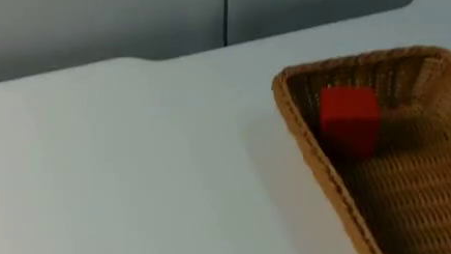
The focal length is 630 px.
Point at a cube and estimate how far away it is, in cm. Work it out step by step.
Location: (350, 120)
Opposite edges: (350, 87), (350, 158)
Size in pixels = 158 - 87 = 71 px
True size: about 6.8 cm
Depth = focal length * true size / size in pixels = 630 * 6.8 / 71 = 60.3 cm
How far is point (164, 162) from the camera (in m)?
0.64
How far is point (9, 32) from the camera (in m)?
0.77
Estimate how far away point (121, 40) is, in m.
0.82
